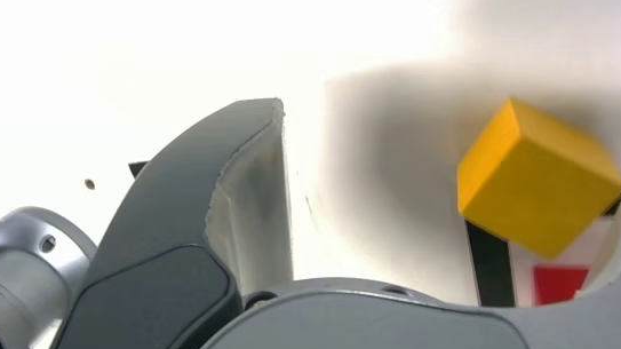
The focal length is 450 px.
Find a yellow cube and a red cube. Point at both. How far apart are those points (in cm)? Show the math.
Yellow cube: at (536, 177), depth: about 15.9 cm
Red cube: at (559, 284), depth: about 21.7 cm
Offset in the image plane: about 7.2 cm
Depth offset = 21.7 - 15.9 = 5.8 cm
Distance = sqrt(offset in the image plane^2 + depth offset^2) = sqrt(7.2^2 + 5.8^2) = 9.2 cm
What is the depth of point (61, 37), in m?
0.256
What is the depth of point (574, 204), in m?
0.159
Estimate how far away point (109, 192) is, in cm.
30.0
